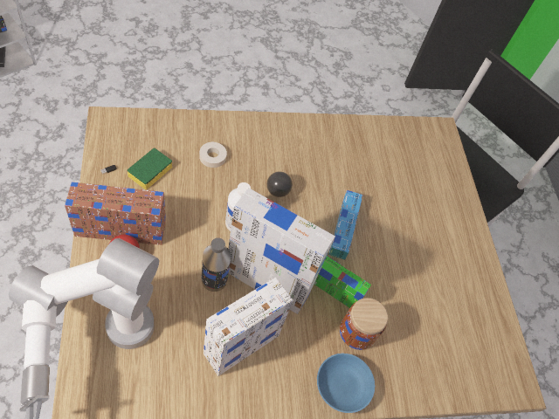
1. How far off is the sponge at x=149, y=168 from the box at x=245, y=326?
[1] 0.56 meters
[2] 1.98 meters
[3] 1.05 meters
1
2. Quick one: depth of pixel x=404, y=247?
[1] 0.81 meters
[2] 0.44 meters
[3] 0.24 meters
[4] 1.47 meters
4
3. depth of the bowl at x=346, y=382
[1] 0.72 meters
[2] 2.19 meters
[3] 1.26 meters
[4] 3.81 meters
3
